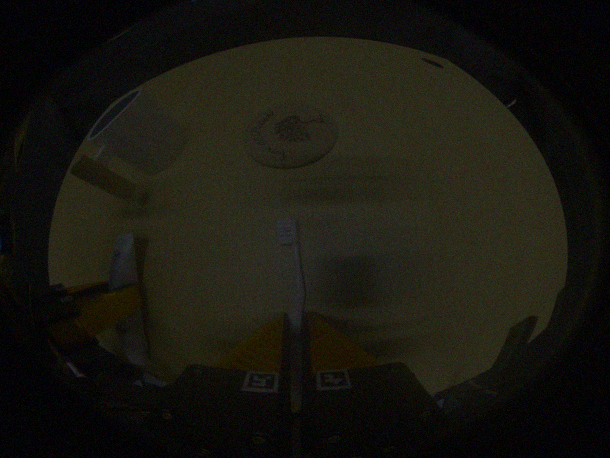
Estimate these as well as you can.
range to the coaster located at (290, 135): 16.4 cm.
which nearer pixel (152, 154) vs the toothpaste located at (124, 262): The toothpaste located at (124, 262).
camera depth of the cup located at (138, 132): 11.0 cm.
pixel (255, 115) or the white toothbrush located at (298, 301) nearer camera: The white toothbrush located at (298, 301).
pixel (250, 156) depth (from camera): 16.3 cm.
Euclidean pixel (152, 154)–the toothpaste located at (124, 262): 11.7 cm.
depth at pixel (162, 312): 13.9 cm.
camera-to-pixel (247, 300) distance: 13.9 cm.
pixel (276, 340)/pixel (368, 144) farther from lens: Pixel (368, 144).
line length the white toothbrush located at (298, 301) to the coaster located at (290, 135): 15.5 cm.
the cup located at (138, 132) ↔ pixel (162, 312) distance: 18.5 cm.
